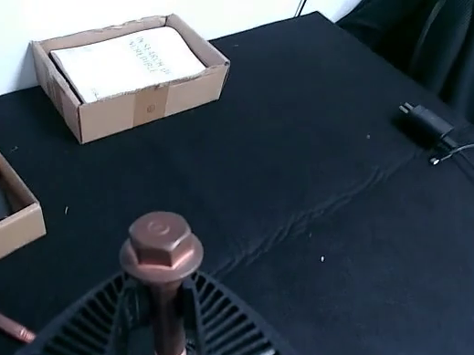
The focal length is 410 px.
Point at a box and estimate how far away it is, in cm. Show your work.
Position in the image: (94, 120)
Opposite edges: (48, 94), (226, 57)
Apparent span = √((226 - 48)² + (94 - 57)²) = 182 px
Actual span ≈ 20.2 cm
Distance = focal length · actual span / apparent span = 410 · 20.2 / 182 = 45.5 cm
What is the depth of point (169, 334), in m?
0.13
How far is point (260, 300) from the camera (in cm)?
35.9
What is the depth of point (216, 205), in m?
0.41
